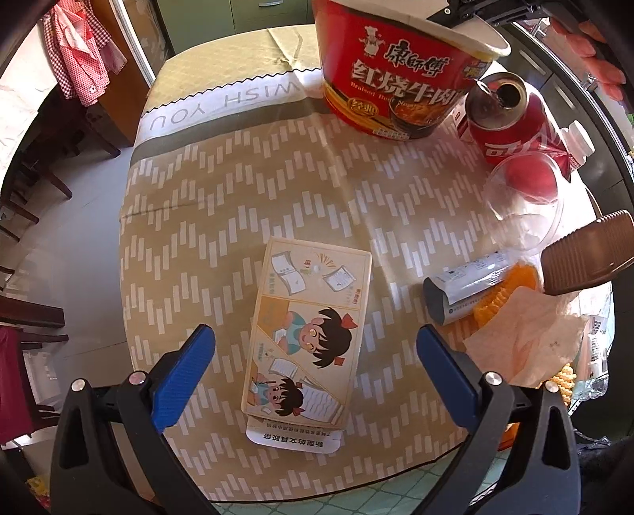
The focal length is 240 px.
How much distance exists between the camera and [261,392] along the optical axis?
4.27 inches

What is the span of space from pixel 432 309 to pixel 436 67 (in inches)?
5.34

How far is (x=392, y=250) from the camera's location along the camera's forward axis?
14.2cm

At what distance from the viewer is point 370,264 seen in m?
0.128

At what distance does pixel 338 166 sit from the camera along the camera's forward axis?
6.10 inches

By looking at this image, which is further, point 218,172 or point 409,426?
point 218,172

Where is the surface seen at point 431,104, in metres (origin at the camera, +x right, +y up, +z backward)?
(0.071, 0.094, -0.115)

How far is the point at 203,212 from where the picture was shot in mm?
144

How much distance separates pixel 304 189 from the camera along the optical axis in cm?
15.0

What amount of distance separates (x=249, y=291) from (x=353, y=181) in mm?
95

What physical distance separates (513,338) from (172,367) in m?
0.156

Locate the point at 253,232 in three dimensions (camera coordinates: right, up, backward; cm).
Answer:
(-3.7, 1.5, -14.2)

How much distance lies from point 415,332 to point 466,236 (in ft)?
0.257

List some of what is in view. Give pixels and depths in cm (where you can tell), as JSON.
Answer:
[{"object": "rolled grey-and-white packet", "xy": [463, 283], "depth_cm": 12.0}, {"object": "red cola can", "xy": [515, 118]}, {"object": "clear plastic cup", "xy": [522, 202]}, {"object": "crumpled tissue", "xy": [527, 337]}, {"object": "flat cartoon-printed box", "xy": [307, 337], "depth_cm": 11.6}, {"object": "table", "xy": [246, 190], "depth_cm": 14.8}]

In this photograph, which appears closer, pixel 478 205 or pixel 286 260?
pixel 286 260

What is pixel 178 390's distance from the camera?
2.76 inches

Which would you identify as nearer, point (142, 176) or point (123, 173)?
point (142, 176)

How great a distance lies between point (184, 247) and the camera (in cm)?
13.8
